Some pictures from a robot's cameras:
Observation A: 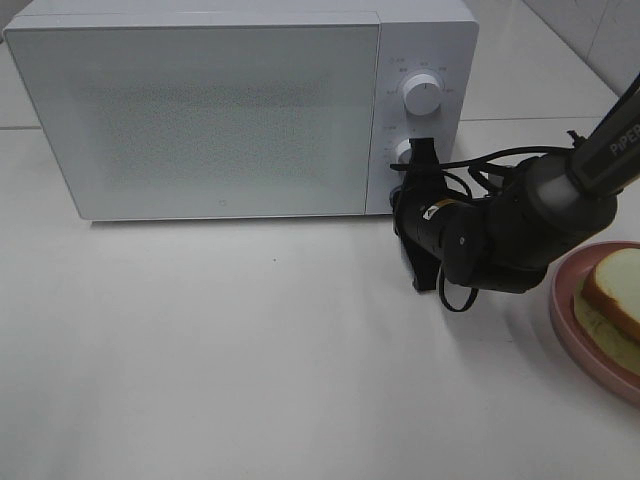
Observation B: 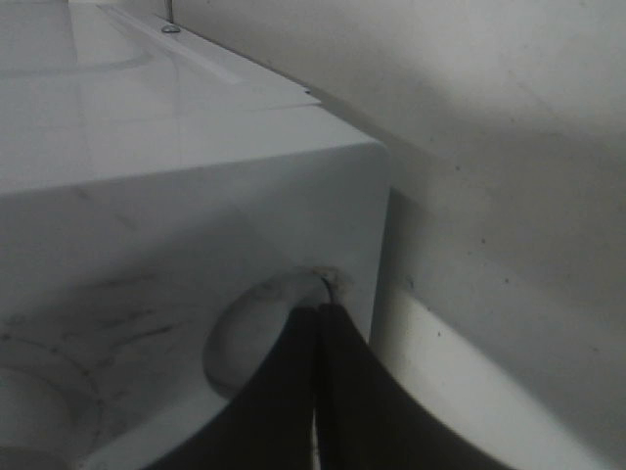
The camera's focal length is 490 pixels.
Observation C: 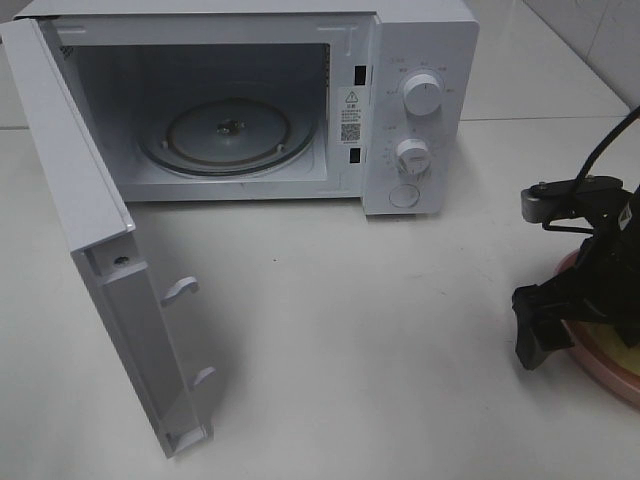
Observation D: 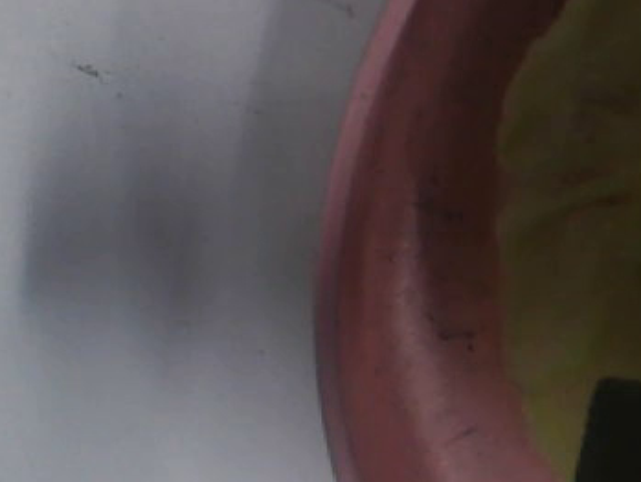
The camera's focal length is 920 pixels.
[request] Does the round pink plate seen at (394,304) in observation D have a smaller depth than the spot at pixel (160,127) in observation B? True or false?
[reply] False
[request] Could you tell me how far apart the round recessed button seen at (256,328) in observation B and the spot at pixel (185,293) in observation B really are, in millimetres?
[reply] 21 millimeters
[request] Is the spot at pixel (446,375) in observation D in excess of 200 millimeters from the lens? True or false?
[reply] False
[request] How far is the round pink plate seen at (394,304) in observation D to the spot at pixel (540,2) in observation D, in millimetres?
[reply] 54 millimeters
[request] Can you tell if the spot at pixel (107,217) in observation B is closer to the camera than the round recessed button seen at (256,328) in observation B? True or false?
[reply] True
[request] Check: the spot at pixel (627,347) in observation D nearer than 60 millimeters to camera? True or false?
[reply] False
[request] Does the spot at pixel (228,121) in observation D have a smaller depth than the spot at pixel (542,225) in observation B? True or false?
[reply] False
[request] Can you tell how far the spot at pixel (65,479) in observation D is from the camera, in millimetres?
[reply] 175 millimeters
